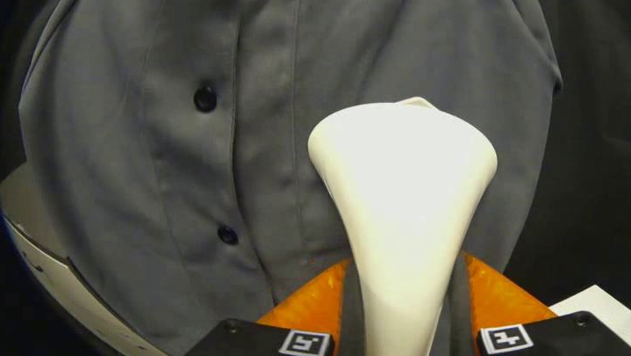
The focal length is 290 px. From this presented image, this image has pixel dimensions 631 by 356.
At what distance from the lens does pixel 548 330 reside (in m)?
0.055

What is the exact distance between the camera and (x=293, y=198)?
17.6cm

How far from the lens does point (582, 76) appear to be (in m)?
0.619

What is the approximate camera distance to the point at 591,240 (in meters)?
0.664

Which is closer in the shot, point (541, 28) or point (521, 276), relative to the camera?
point (541, 28)

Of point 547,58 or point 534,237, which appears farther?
point 534,237

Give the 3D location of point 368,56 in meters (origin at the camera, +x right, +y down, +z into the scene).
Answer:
(0.027, -0.079, 0.150)

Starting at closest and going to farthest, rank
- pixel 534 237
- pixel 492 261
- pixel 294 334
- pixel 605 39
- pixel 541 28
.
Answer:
pixel 294 334, pixel 541 28, pixel 492 261, pixel 605 39, pixel 534 237

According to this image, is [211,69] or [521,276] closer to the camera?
[211,69]

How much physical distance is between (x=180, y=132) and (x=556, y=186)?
1156 mm

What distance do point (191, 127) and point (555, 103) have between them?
1.145 meters

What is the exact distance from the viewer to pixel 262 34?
0.473 feet

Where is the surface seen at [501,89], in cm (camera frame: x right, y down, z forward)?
(11.5, -6.3, 14.5)

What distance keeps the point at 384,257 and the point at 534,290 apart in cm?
130.1

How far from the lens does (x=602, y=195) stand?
2.011 ft

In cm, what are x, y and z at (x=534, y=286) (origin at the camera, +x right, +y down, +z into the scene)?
(88.4, 59.9, 91.2)

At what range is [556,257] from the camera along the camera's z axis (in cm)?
80.9

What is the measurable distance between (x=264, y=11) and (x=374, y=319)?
0.626 feet

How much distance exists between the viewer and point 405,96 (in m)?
0.152

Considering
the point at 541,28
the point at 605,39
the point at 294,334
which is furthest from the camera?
the point at 605,39

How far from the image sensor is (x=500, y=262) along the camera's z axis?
0.171m

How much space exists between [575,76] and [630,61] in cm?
24.5

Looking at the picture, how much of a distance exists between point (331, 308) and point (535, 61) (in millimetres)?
197
